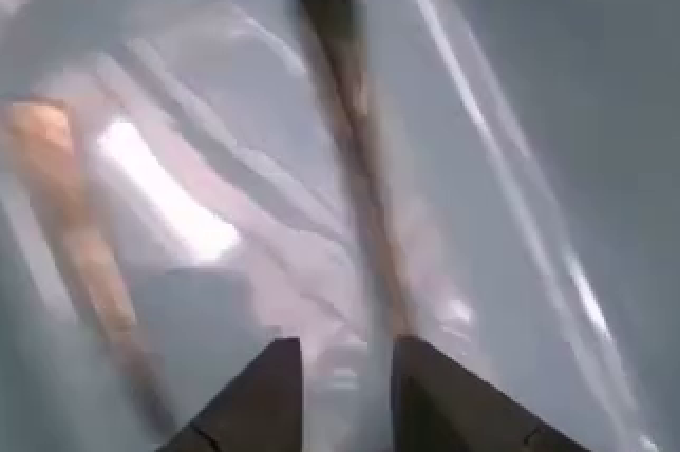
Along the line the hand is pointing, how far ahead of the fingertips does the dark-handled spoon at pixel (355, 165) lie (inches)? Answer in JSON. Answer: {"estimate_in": 4.2}
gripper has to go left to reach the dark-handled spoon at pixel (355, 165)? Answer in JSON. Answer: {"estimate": false}
